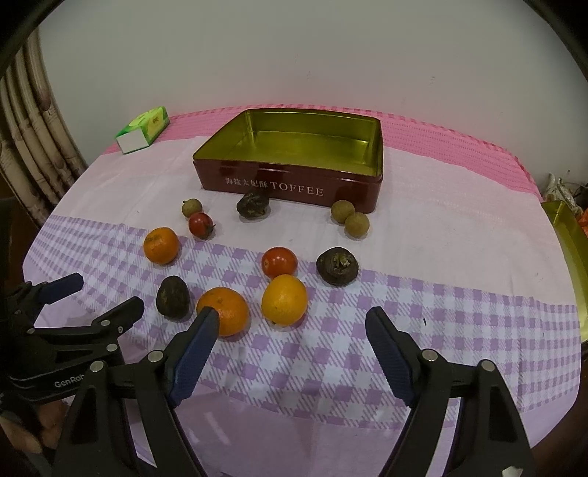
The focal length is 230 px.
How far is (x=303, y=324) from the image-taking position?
0.592ft

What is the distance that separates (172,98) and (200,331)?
2.234ft

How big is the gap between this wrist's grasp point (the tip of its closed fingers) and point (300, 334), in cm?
5.7

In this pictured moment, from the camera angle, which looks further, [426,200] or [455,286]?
[426,200]

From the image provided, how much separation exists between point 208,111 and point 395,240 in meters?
0.557

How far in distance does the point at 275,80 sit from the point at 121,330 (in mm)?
540

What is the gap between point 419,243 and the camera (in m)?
0.219

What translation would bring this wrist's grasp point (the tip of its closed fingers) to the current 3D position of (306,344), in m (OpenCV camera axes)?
(0.011, 0.040, 0.042)

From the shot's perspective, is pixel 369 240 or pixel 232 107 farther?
pixel 232 107

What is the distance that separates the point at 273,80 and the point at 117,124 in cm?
63.7

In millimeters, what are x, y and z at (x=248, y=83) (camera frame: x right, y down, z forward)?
(-105, -397, 429)

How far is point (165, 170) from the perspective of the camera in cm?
34.3

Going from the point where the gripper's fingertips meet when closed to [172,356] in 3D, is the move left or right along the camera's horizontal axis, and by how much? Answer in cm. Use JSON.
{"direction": "left", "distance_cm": 4.6}

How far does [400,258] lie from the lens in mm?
210

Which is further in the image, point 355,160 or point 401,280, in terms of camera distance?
point 355,160

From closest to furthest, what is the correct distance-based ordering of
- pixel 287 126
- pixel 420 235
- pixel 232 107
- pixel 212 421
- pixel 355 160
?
pixel 212 421 → pixel 420 235 → pixel 355 160 → pixel 287 126 → pixel 232 107

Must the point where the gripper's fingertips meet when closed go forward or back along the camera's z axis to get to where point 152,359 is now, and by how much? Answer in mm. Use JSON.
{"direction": "back", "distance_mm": 62}

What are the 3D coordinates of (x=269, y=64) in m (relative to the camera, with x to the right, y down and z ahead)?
(-0.049, -0.416, 0.382)

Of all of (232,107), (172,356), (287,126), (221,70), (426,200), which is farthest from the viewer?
(232,107)

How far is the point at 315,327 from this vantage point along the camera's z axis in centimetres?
17.8

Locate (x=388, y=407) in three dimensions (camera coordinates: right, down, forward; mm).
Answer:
(76, 123, 133)

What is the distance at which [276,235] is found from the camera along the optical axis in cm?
23.7

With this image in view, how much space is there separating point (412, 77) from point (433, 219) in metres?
0.345

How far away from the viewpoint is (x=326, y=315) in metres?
0.184

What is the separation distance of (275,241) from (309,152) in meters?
0.179

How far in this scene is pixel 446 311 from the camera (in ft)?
0.567

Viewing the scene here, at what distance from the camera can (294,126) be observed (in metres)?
0.354
